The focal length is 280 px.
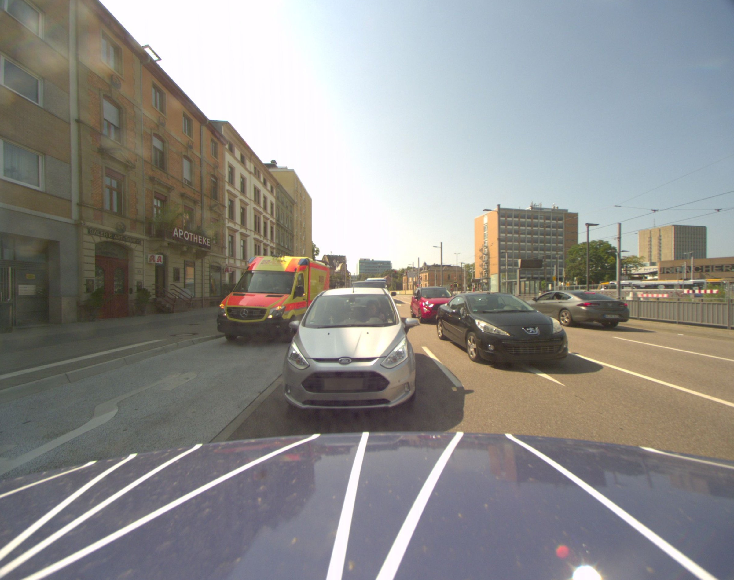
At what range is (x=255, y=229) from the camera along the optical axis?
3258 cm

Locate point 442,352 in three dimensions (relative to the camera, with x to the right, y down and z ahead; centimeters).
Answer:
(195, 160, 712)

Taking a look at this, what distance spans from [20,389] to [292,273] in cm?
581

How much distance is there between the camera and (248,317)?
285 inches

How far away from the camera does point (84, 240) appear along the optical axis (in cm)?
1278

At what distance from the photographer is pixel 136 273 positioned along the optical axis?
51.3 feet

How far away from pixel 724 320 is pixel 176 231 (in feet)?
82.6

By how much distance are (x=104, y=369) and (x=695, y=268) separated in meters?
90.3

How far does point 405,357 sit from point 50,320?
16.5 m

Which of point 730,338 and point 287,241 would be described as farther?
point 287,241

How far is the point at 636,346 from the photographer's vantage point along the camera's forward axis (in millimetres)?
7762

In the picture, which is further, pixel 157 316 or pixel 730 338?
pixel 157 316

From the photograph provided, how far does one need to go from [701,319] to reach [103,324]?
23.6 m

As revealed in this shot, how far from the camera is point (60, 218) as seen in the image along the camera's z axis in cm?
1201

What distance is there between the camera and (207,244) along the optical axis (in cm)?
2090

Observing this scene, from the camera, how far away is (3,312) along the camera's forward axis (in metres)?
9.06

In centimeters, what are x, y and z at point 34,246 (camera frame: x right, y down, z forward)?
(-1373, -178, 1148)

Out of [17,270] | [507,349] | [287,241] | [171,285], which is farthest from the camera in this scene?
[287,241]

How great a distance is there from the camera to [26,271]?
442 inches

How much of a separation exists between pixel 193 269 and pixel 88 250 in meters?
8.09

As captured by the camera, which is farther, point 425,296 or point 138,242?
point 138,242

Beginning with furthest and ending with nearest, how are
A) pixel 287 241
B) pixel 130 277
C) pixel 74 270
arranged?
pixel 287 241 → pixel 130 277 → pixel 74 270

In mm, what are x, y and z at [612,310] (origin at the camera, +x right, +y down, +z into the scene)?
(7914, 652, 8976)
